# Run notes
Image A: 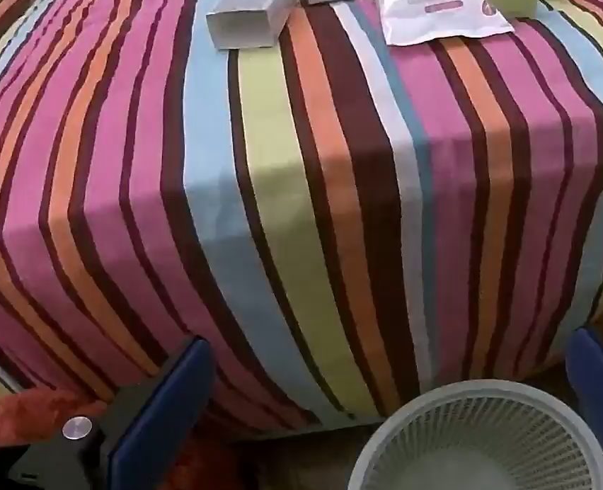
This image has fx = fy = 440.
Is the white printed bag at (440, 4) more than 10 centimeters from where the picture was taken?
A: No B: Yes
B: Yes
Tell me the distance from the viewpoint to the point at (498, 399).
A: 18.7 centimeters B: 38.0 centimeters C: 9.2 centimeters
B: 38.0 centimeters
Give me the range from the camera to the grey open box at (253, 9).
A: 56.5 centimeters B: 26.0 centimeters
B: 26.0 centimeters
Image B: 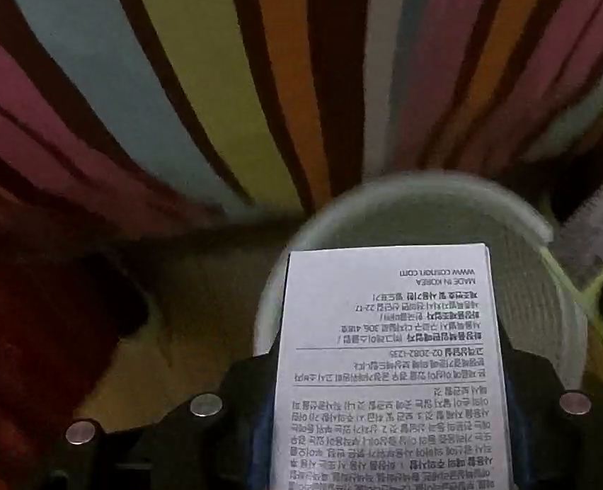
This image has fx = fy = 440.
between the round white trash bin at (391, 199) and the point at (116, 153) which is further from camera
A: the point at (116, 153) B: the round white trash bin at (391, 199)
B: the round white trash bin at (391, 199)
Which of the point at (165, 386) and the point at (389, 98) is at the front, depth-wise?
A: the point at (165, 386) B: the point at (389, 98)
B: the point at (389, 98)
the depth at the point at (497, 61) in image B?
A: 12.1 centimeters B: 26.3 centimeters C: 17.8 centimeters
C: 17.8 centimeters
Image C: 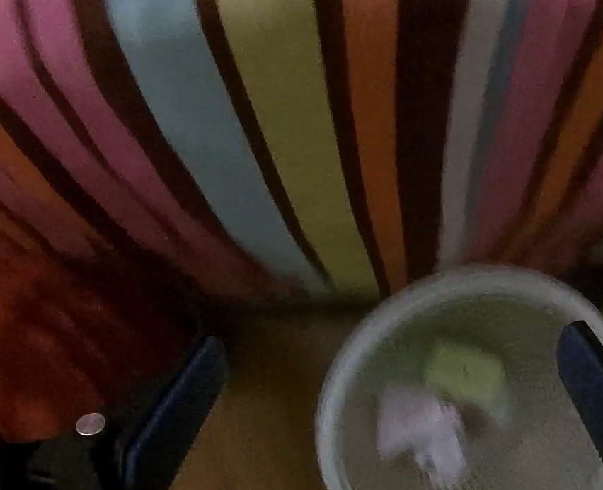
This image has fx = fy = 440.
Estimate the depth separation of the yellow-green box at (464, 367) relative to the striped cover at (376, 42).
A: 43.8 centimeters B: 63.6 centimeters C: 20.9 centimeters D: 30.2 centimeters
D: 30.2 centimeters
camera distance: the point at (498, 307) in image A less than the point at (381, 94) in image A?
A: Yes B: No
B: No
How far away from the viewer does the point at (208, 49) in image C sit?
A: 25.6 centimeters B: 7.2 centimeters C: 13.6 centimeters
C: 13.6 centimeters
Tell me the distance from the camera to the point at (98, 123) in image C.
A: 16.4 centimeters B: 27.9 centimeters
A: 16.4 centimeters
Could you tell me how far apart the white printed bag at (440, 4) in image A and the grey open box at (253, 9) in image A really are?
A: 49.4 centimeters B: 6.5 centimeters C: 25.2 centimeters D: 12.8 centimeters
D: 12.8 centimeters
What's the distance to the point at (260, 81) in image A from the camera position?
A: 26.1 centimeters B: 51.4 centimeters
A: 26.1 centimeters
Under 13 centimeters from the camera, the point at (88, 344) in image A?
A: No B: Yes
A: No
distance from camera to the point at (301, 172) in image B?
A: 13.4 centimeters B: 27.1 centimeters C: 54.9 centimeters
B: 27.1 centimeters
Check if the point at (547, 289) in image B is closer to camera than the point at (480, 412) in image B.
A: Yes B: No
B: No
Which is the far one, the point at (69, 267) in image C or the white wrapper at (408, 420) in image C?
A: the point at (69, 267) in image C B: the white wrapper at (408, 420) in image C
B: the white wrapper at (408, 420) in image C
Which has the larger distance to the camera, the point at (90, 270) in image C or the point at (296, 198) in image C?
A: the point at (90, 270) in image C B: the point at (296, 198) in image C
A: the point at (90, 270) in image C
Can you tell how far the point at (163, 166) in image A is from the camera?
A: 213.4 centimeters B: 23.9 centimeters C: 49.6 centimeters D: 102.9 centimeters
B: 23.9 centimeters
